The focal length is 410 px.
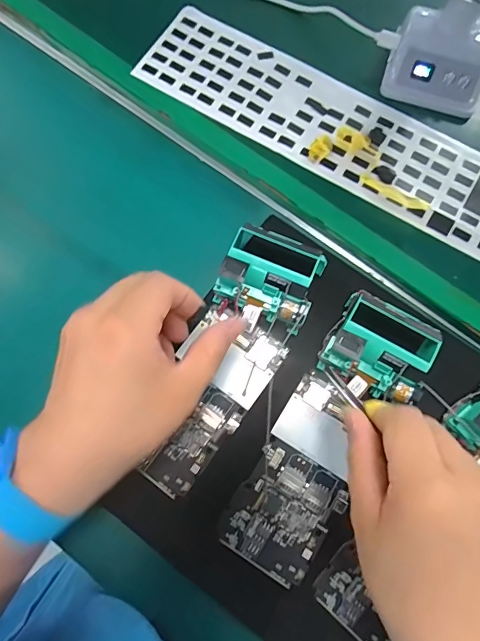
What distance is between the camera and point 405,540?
184mm

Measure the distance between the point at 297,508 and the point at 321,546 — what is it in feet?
0.092

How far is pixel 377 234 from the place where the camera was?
1.071ft

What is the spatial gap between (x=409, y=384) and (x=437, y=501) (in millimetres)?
111

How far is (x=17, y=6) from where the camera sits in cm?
36.4

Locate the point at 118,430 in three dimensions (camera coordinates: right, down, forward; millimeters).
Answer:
(-61, 55, 206)

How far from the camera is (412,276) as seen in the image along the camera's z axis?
0.321 m

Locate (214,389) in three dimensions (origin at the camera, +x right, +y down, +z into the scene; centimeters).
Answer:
(-1.9, 5.0, 29.9)

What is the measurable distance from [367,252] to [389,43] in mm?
177

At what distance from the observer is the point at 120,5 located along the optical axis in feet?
1.695

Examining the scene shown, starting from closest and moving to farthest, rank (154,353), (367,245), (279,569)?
(154,353)
(279,569)
(367,245)

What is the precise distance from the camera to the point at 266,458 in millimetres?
287

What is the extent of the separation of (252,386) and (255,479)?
0.064 meters

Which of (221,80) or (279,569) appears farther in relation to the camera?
(221,80)

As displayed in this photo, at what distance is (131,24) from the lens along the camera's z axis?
0.544 m

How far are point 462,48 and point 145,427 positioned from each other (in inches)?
14.61

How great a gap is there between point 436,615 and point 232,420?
15.7 centimetres

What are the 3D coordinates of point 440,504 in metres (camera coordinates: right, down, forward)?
(0.086, 0.078, 0.176)

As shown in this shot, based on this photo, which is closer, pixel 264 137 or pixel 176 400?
pixel 176 400

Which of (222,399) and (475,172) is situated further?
(475,172)

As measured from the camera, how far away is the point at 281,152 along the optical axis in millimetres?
340

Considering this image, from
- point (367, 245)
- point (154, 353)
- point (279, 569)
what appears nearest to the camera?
point (154, 353)

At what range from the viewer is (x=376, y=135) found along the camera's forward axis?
34.3cm
